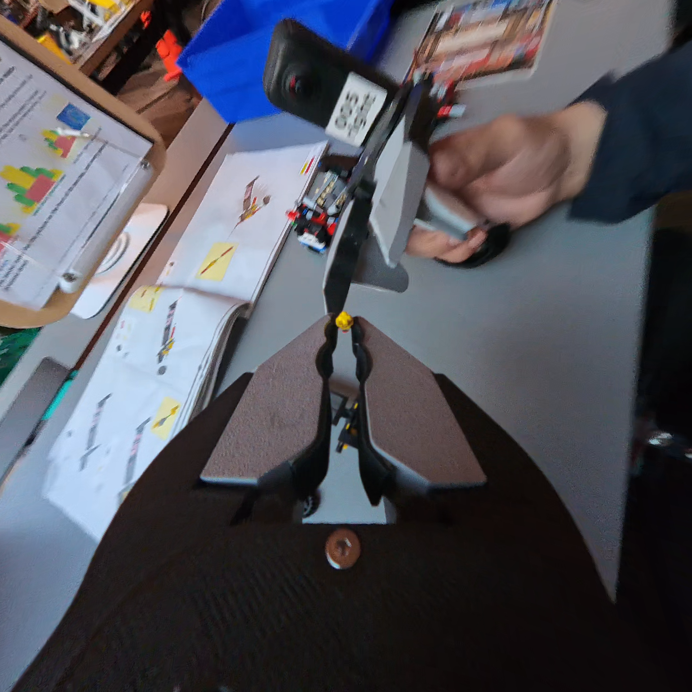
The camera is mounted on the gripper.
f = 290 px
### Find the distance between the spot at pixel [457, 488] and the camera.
Close to 6.3 centimeters.

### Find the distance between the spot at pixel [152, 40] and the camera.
Close to 143.2 centimeters.

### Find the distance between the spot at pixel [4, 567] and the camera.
Close to 31.3 centimeters.

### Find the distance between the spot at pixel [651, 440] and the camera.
Close to 20.2 centimeters.

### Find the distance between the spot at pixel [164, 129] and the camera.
Close to 240.1 centimeters.

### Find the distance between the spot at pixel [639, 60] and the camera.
Close to 27.1 centimeters.

